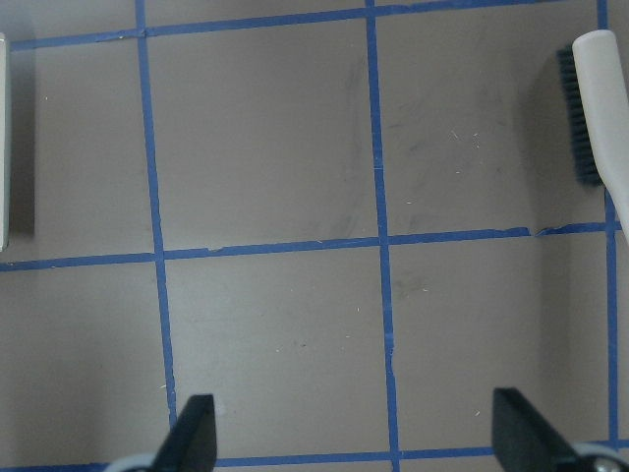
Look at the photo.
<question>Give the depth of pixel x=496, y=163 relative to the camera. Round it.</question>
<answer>Maybe 48 centimetres.</answer>
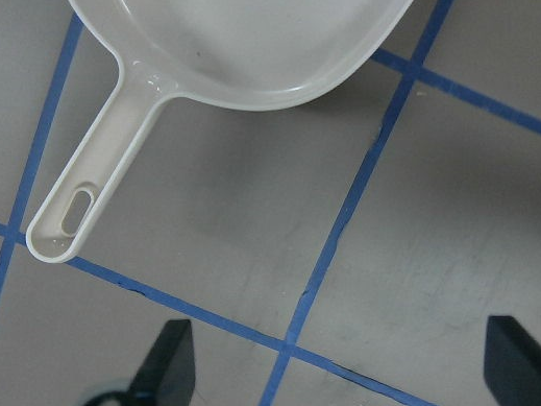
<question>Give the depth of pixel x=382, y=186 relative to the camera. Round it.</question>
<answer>Maybe 36 centimetres.</answer>
